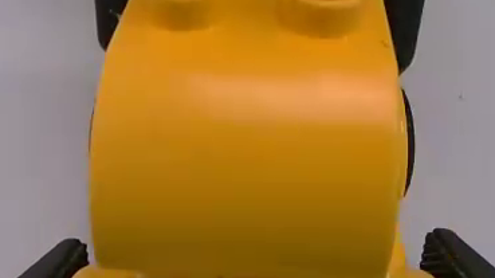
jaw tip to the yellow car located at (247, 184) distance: 44 millimetres.
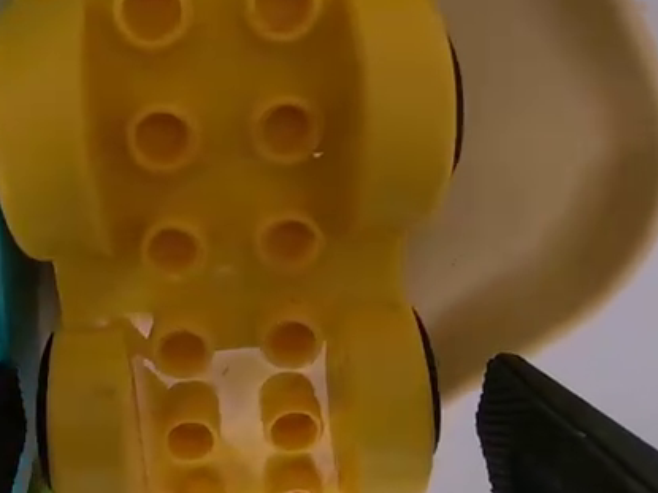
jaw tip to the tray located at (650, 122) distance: 78 millimetres.
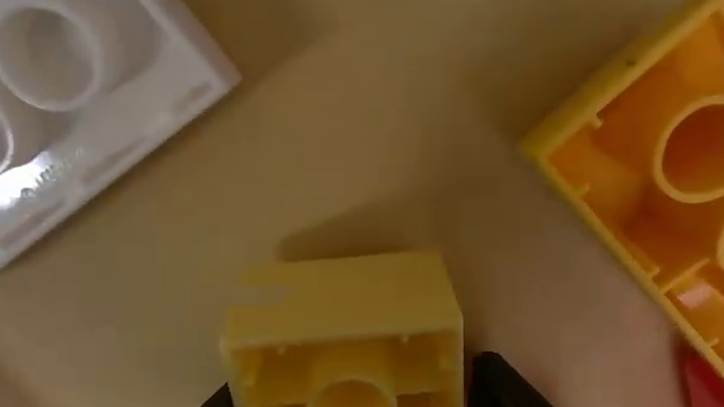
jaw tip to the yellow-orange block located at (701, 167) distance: 66 millimetres.
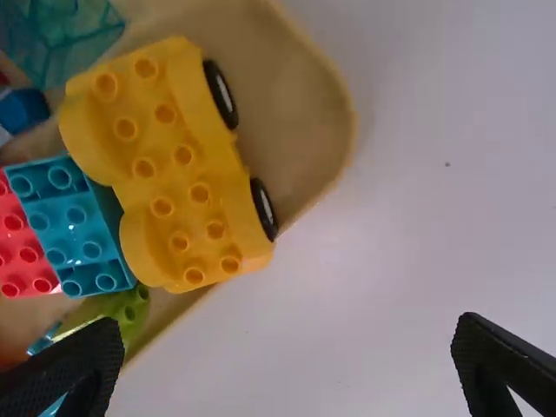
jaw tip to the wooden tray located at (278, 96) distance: 95 millimetres.
